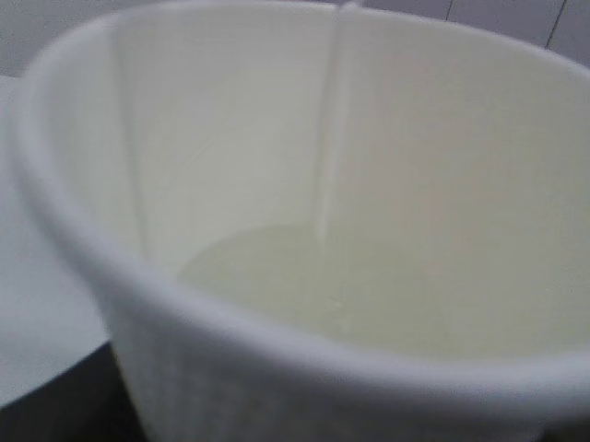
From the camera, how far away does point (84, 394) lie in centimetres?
7.6

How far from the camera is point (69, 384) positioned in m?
0.077

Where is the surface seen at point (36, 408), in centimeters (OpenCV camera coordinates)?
(-3.9, 3.1, 7.0)

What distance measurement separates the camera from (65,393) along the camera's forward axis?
0.074 metres

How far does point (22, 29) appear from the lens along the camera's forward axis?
56.1 cm

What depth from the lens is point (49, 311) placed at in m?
0.236

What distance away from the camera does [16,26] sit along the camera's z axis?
0.560 m

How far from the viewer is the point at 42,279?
0.831 feet

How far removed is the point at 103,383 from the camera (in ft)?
0.271

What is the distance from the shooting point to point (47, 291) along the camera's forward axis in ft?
0.808
